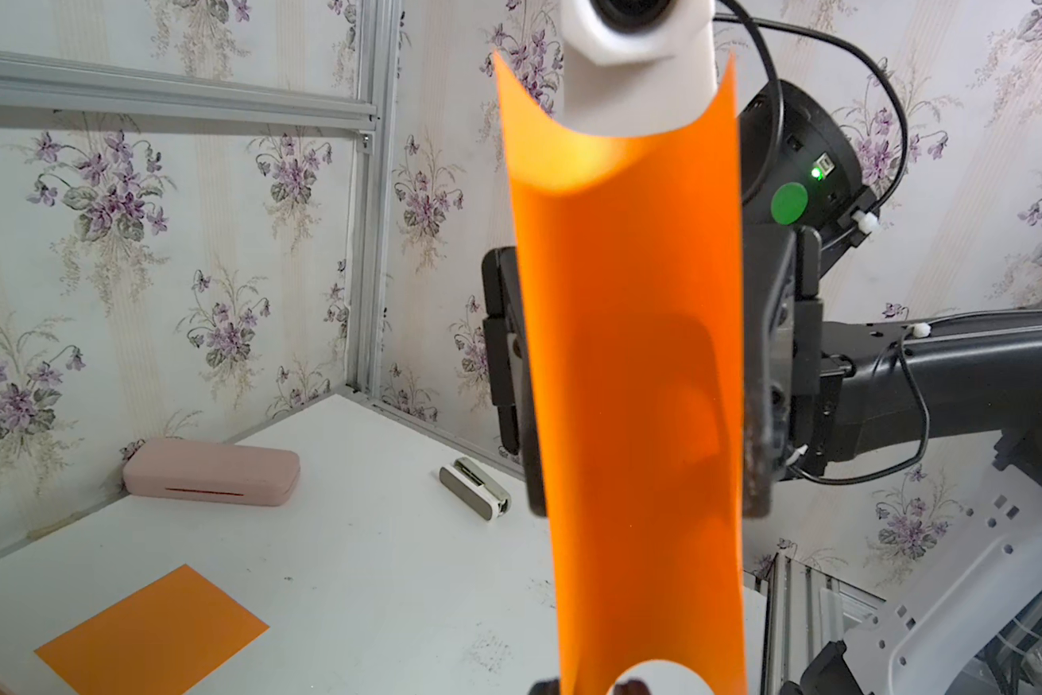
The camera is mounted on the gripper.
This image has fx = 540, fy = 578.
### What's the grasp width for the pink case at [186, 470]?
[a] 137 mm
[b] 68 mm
b

